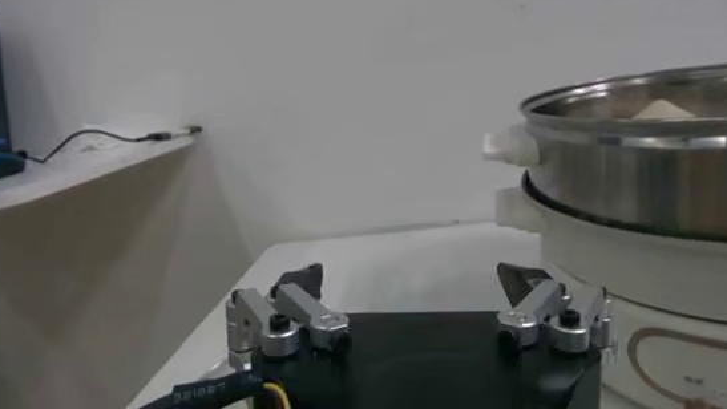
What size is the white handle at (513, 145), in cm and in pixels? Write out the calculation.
Physical size ≈ 4.6 cm
Edge pixels: (484, 145), (537, 145)
Apparent size = 537 - 484 = 53 px
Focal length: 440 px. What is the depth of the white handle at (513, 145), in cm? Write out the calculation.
Depth = focal length · physical size / apparent size = 440 · 4.6 / 53 = 38.2 cm
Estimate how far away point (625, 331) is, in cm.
30.1
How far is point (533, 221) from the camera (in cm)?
36.1
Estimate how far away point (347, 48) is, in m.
0.663
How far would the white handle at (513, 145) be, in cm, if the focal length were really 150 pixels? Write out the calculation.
Depth = focal length · physical size / apparent size = 150 · 4.6 / 53 = 13.0 cm
